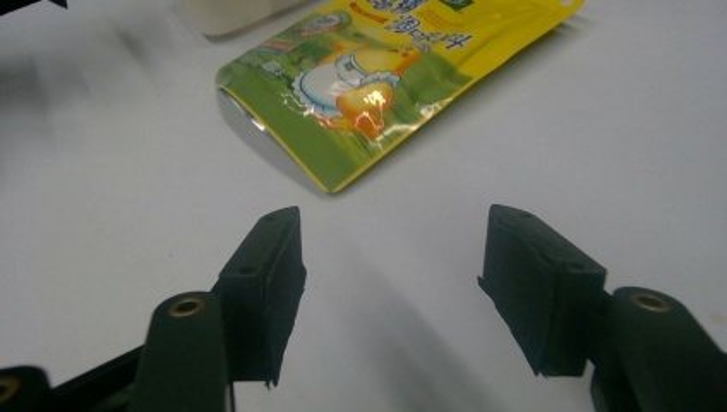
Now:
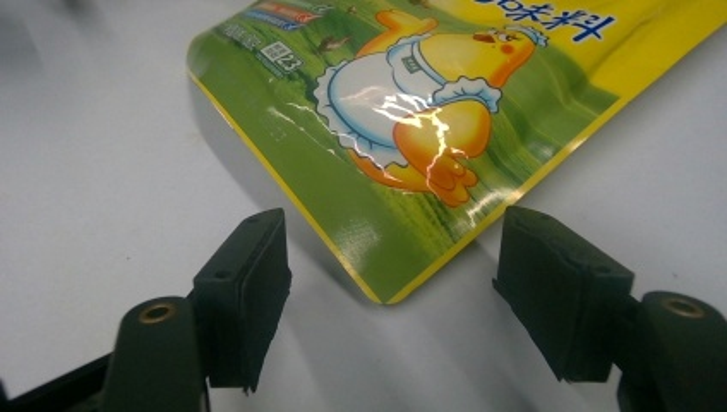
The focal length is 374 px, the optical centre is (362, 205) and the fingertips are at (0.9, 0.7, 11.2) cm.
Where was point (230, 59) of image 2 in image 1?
[243, 73]
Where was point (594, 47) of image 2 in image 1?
[458, 52]
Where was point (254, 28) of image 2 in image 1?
[258, 55]
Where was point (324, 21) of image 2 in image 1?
[300, 48]
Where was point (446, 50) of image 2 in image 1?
[370, 58]
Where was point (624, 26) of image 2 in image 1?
[479, 40]
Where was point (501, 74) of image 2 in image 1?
[400, 67]
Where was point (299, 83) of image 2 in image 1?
[283, 80]
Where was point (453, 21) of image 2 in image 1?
[378, 43]
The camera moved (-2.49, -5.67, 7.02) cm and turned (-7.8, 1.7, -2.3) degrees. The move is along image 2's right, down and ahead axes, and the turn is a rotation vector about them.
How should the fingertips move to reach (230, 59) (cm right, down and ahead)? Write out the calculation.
Same point in image 1: (243, 73)
Lens distortion: small
Without the rotation = (243, 73) rotated by (7.8, -1.7, 2.3) degrees = (230, 5)
Disparity in y = 5 - 59 = -54 px
Pixels from centre = 5 - 205 = -200 px
Depth = (focal length × move down - pixels from centre × move ahead) / disparity = (374 × (-5.67) - (-200) × 7.02) / (-54) = (-2120.58 - (-1404)) / (-54) = -716.58 / (-54) = 13.3 cm
Right of the camera = (x - centre x) × depth / focal length = (230 - 362) × 13.3 / 374 = -4.7 cm
Down from the camera = (y - centre y) × depth / focal length = (59 - 205) × 13.3 / 374 = -5.2 cm
From the fingertips = (right, down, depth) - fingertips = (-4.7, -5.2, 13.3) - (0.9, 0.7, 11.2) = (-5.6, -5.9, 2.1) cm
Between the fingers? no
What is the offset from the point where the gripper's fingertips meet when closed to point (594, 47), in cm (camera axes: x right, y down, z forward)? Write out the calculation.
Same point in image 1: (458, 52)
Lens distortion: small
Without the rotation = (458, 52) rotated by (7.8, -1.7, 2.3) degrees = (460, -6)
Disparity in x = 460 - 594 = -134 px
Pixels from centre = 460 - 362 = 98 px
Depth = (focal length × move right - pixels from centre × move ahead) / disparity = (374 × (-2.49) - 98 × 7.02) / (-134) = (-931.26 - 687.96) / (-134) = -1619.22 / (-134) = 12.1 cm
Right of the camera = (x - centre x) × depth / focal length = (594 - 362) × 12.1 / 374 = 7.5 cm
Down from the camera = (y - centre y) × depth / focal length = (47 - 205) × 12.1 / 374 = -5.1 cm
From the fingertips = (right, down, depth) - fingertips = (7.5, -5.1, 12.1) - (0.9, 0.7, 11.2) = (6.6, -5.8, 0.9) cm
Between the fingers? no
